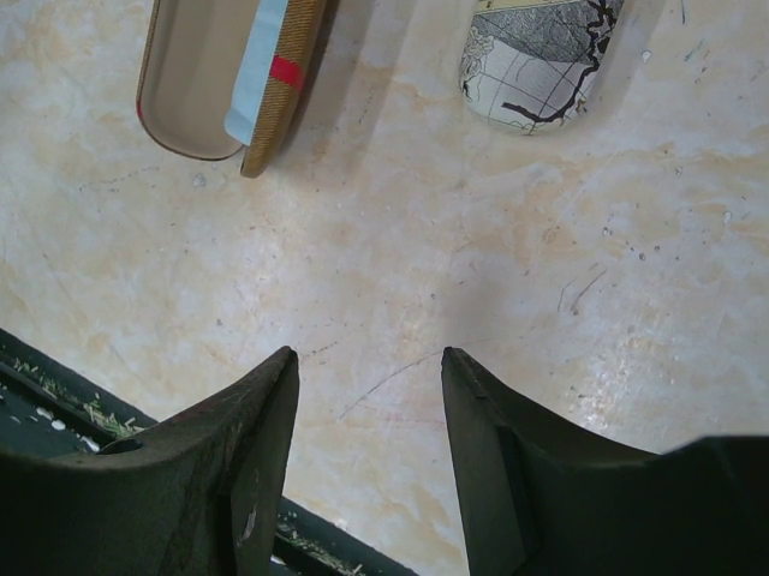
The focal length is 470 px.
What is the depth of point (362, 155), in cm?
26.1
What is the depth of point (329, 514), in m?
0.288
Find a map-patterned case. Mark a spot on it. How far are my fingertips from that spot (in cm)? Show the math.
Where the fingertips would meet: pixel (372, 356), depth ≈ 14.9 cm
Map-patterned case: pixel (532, 57), depth ≈ 19.9 cm
Ahead = object depth − fingertip depth = 19.9 − 14.9 = 5.0 cm
Right of the fingertips ≈ 6.7 cm
Down from the fingertips ≈ -12.0 cm
Distance = √(ahead² + right² + down²) = √(5.0² + 6.7² + (-12.0)²) = 14.6 cm
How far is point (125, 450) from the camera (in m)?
0.071
